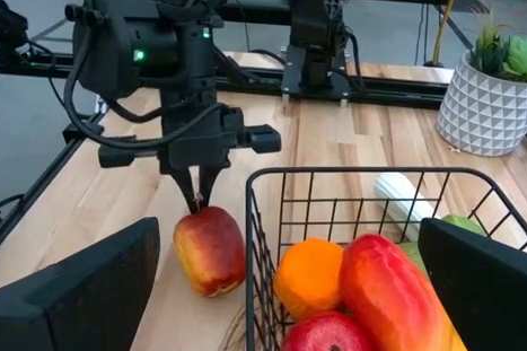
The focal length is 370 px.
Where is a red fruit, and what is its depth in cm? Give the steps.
Position in the image: (326, 342)
Endpoints: (284, 340), (369, 340)
Apparent span = 369 - 284 = 85 px
Actual span ≈ 6.0 cm
Distance from the camera = focal length * actual span / apparent span = 370 * 6.0 / 85 = 26.1 cm
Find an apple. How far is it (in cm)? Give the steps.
Position in the image: (209, 244)
Endpoints: (195, 213), (230, 290)
Apparent span = sqrt((230 - 195)^2 + (290 - 213)^2) = 85 px
Actual span ≈ 8.4 cm
Distance from the camera = focal length * actual span / apparent span = 370 * 8.4 / 85 = 36.6 cm
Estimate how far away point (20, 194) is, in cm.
47.4
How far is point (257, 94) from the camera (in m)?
0.691
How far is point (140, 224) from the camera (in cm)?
10.0
